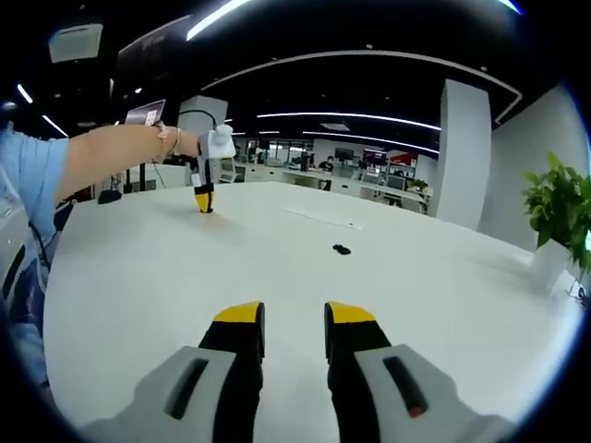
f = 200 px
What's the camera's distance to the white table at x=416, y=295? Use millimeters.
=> 205 millimeters
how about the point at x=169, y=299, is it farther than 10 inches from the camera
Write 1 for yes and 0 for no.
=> 0
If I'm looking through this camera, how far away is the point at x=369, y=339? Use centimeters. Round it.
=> 7 centimeters
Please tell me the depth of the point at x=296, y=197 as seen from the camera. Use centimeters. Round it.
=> 75 centimeters
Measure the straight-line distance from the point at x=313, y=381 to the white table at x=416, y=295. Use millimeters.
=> 179 millimeters
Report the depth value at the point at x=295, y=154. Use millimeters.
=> 4428 millimeters
